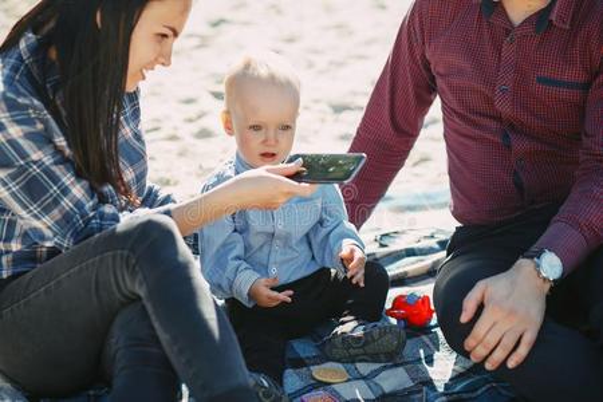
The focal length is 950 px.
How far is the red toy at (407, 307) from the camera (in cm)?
286.5
